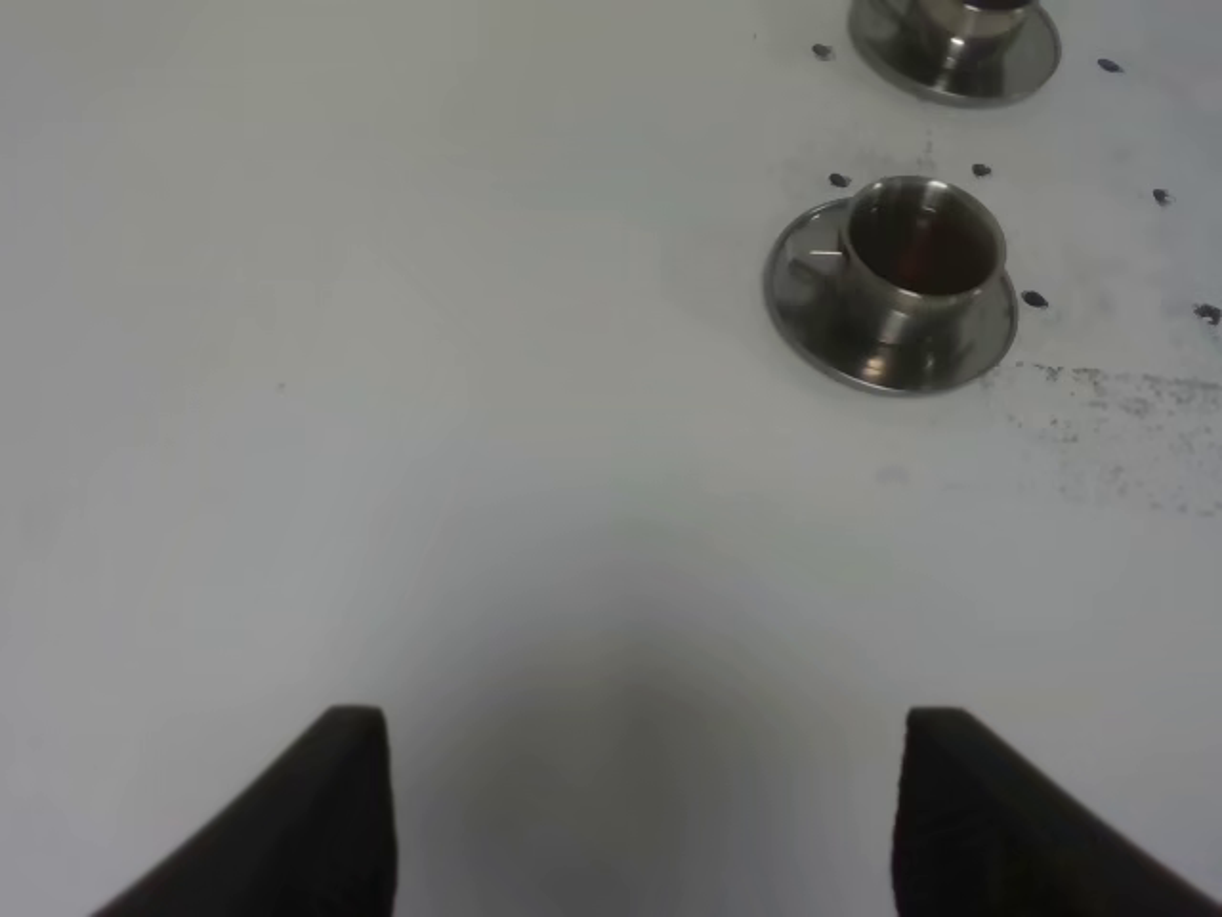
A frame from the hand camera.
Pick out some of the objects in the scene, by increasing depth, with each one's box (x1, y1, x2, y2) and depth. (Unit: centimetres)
metal cup: [796, 176, 1006, 344], 40.9 cm
metal saucer: [764, 199, 1018, 395], 43.4 cm
metal saucer: [850, 0, 1062, 107], 53.2 cm

